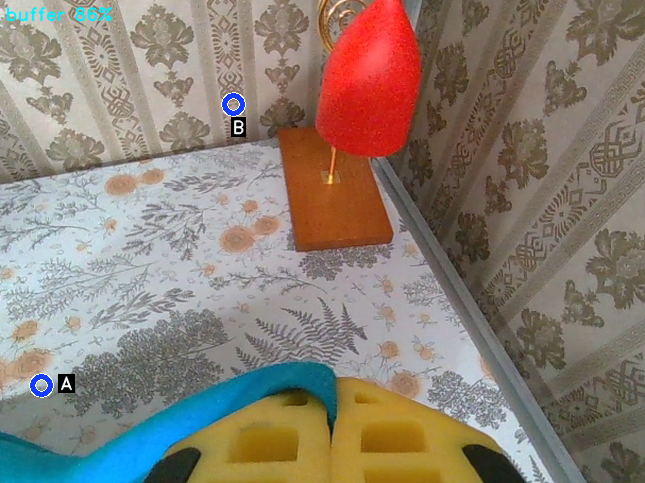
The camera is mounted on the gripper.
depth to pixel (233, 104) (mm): 570
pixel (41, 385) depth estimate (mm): 387
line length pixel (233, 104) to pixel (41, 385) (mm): 398
